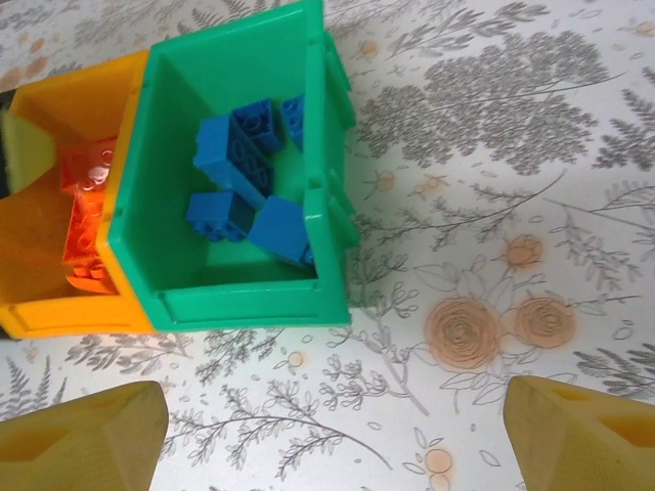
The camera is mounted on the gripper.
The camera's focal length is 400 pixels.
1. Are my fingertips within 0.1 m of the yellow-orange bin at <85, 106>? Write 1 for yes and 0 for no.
0
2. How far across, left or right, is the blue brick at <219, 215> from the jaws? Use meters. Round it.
0.07 m left.
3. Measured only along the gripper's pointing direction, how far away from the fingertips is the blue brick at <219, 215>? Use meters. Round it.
0.16 m.
